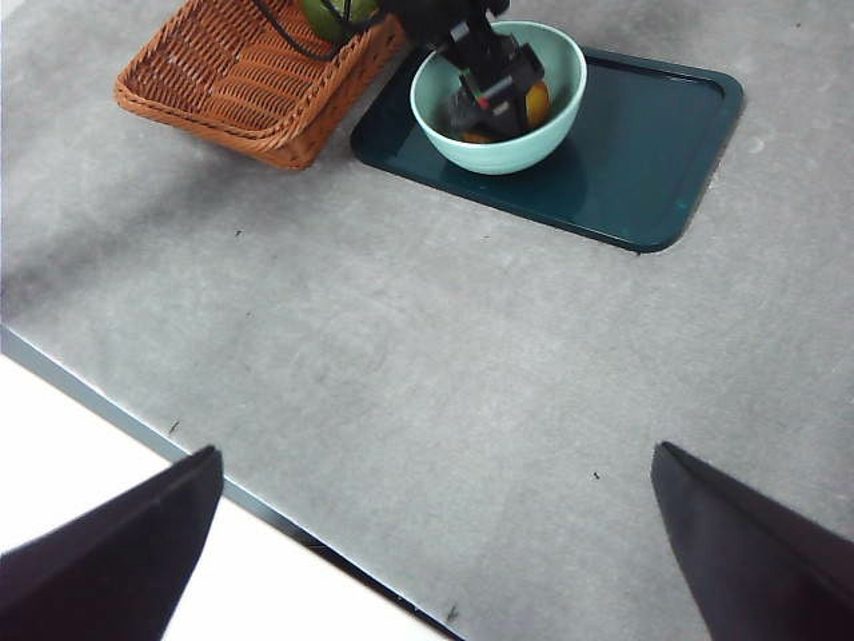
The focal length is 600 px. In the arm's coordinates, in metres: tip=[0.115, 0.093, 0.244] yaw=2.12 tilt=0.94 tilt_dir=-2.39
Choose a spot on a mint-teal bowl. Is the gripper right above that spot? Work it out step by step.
Mint-teal bowl: pixel (437, 79)
Where the gripper would land: (545, 597)
Error right in the image ≈ -0.044 m
Error up in the image ≈ 0.336 m
Image right, in the arm's axes = (cos(yaw), sin(yaw)) = (cos(2.12), sin(2.12)) = (-0.522, 0.853)
Image up, in the arm's axes = (-sin(yaw), cos(yaw)) = (-0.853, -0.522)
Move = error right × image right + error up × image up = -0.044 × (-0.522, 0.853) + 0.336 × (-0.853, -0.522) = (-0.264, -0.213) m
Target = tip + move = (0.115, 0.093) + (-0.264, -0.213) = (-0.149, -0.120) m
Distance to move = √((-0.264)² + (-0.213)²) = 0.339 m
Lined up (within 0.02 m)? 0.339 ≥ 0.02, so no
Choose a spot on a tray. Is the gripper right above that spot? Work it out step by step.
Tray: pixel (623, 183)
Where the gripper would land: (545, 597)
Error right in the image ≈ 0.076 m
Error up in the image ≈ 0.260 m
Image right, in the arm's axes = (cos(yaw), sin(yaw)) = (cos(2.12), sin(2.12)) = (-0.522, 0.853)
Image up, in the arm's axes = (-sin(yaw), cos(yaw)) = (-0.853, -0.522)
Move = error right × image right + error up × image up = 0.076 × (-0.522, 0.853) + 0.260 × (-0.853, -0.522) = (-0.261, -0.071) m
Target = tip + move = (0.115, 0.093) + (-0.261, -0.071) = (-0.146, 0.022) m
Distance to move = √((-0.261)² + (-0.071)²) = 0.270 m
Lined up (within 0.02 m)? 0.270 ≥ 0.02, so no
